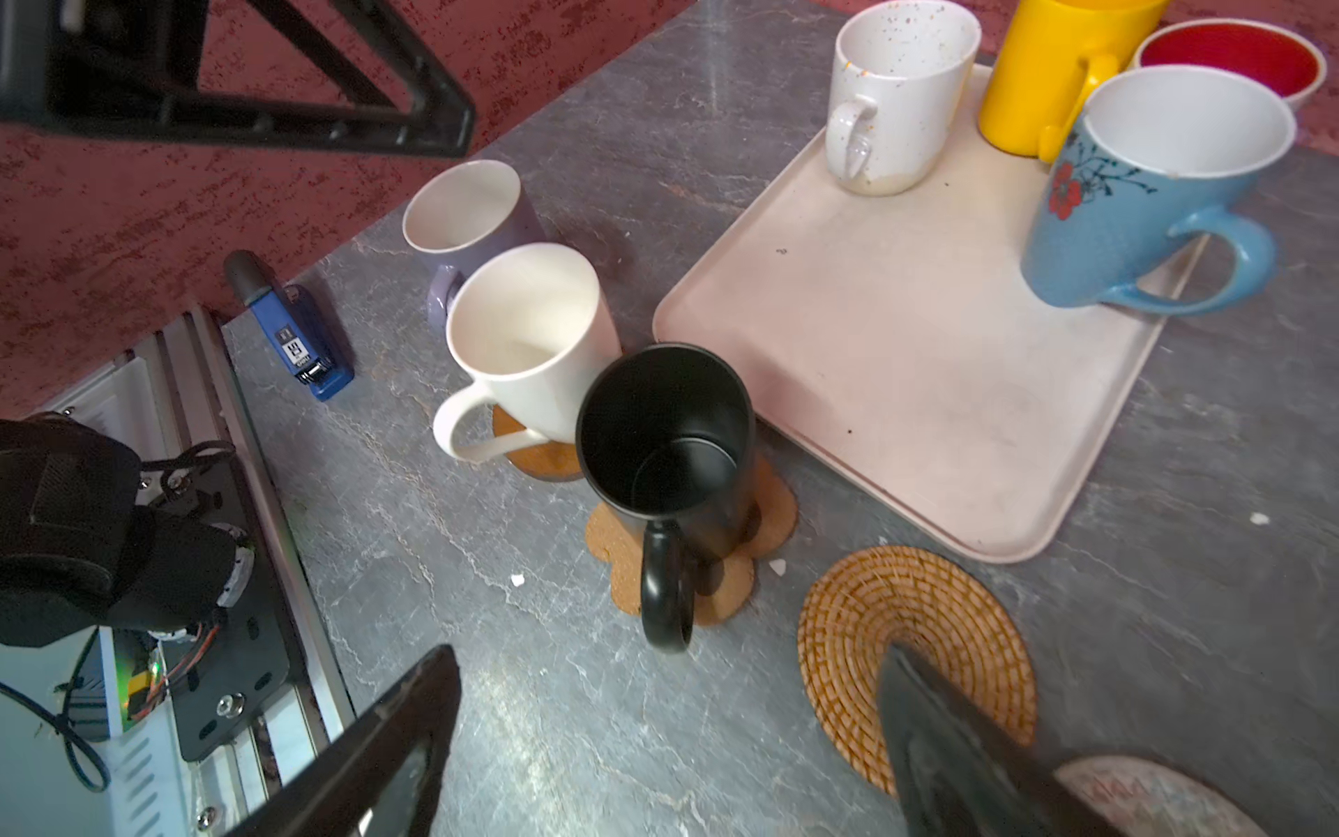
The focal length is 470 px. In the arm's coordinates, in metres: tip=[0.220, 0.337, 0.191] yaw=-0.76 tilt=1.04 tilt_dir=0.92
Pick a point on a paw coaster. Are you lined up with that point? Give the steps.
Paw coaster: pixel (775, 508)
Going straight down, the gripper lands at: (724, 702)
Gap right in the picture ≈ 0.038 m
Gap up in the picture ≈ 0.092 m
Picture right, in the arm's axes = (cos(yaw), sin(yaw)) = (cos(-0.76), sin(-0.76)) = (0.725, -0.689)
Picture up, in the arm's axes = (-sin(yaw), cos(yaw)) = (0.689, 0.725)
Move = gap right × picture right + gap up × picture up = 0.038 × (0.725, -0.689) + 0.092 × (0.689, 0.725) = (0.091, 0.041) m
Goal = tip + move = (0.220, 0.337) + (0.091, 0.041) = (0.311, 0.378) m
Length of the move = √(0.091² + 0.041²) = 0.100 m
Lined up (within 0.02 m)? 0.100 ≥ 0.02, so no
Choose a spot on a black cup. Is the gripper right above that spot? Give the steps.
Black cup: pixel (667, 434)
Going straight down, the gripper lands at: (724, 702)
Gap right in the picture ≈ -0.020 m
Gap up in the picture ≈ 0.129 m
Picture right, in the arm's axes = (cos(yaw), sin(yaw)) = (cos(-0.76), sin(-0.76)) = (0.725, -0.689)
Picture up, in the arm's axes = (-sin(yaw), cos(yaw)) = (0.689, 0.725)
Move = gap right × picture right + gap up × picture up = -0.020 × (0.725, -0.689) + 0.129 × (0.689, 0.725) = (0.074, 0.107) m
Goal = tip + move = (0.220, 0.337) + (0.074, 0.107) = (0.294, 0.444) m
Length of the move = √(0.074² + 0.107²) = 0.130 m
Lined up (within 0.02 m)? 0.130 ≥ 0.02, so no
